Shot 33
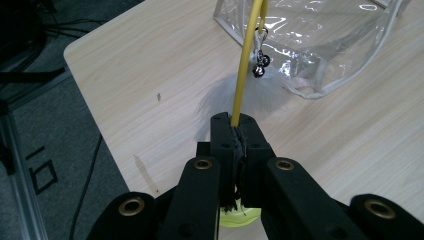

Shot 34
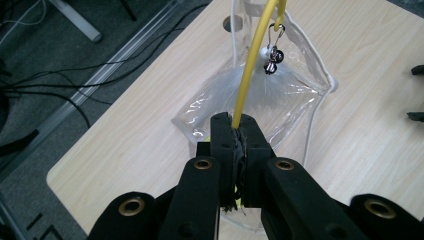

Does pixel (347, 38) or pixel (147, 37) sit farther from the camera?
pixel (147, 37)
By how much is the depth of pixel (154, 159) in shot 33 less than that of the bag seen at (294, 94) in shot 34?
12.6 cm
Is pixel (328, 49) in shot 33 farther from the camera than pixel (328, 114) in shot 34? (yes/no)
no
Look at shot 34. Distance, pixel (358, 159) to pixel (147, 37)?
121.8 cm
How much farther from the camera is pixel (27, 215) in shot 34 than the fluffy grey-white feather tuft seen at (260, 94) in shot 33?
73.5 cm
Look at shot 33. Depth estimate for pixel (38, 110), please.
112.7 cm
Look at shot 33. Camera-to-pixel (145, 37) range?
41.9 cm
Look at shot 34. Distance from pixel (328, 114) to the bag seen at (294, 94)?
7.8 cm
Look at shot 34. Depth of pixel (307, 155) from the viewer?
42.4 cm
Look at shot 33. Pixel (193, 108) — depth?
35.4 cm
